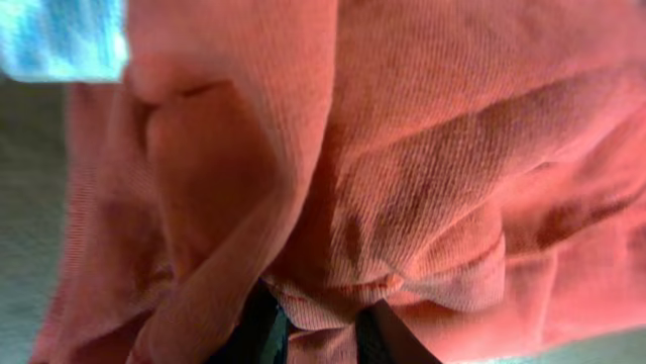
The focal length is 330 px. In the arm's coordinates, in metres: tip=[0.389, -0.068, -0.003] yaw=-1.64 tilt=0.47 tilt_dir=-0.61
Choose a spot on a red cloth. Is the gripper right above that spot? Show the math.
Red cloth: pixel (364, 151)
Where the gripper would land: (321, 298)
Offset right in the picture ≈ 0.005 m
Offset up in the picture ≈ 0.042 m
Picture right, in the arm's axes = (cos(yaw), sin(yaw)) = (cos(-1.64), sin(-1.64)) = (-0.069, -0.998)
Picture up, in the arm's axes = (-sin(yaw), cos(yaw)) = (0.998, -0.069)
Move = offset right * picture right + offset up * picture up = 0.005 * (-0.069, -0.998) + 0.042 * (0.998, -0.069) = (0.042, -0.008) m
Goal = tip + move = (0.389, -0.068) + (0.042, -0.008) = (0.431, -0.076) m
Length of the move = sqrt(0.042^2 + (-0.008)^2) = 0.043 m
Lined up (within 0.02 m)? 0.043 >= 0.02, so no
